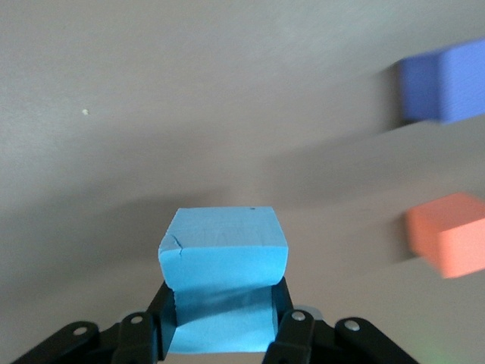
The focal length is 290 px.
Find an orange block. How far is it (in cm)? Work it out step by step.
Position in the image: (447, 225)
Edges: (445, 196), (445, 277)
Size in the image = 277 - 196 = 81 px
Physical size ≈ 9.1 cm
Distance from the camera = focal length * physical size / size in the image = 290 * 9.1 / 81 = 32.6 cm
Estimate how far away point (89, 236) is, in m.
0.31
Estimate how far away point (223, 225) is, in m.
0.16
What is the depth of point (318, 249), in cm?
34.8
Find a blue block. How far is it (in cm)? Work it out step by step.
Position in the image: (442, 80)
Edges: (442, 48), (442, 123)
Size in the image = 123 - 48 = 75 px
Physical size ≈ 6.0 cm
Distance from the camera = focal length * physical size / size in the image = 290 * 6.0 / 75 = 23.2 cm
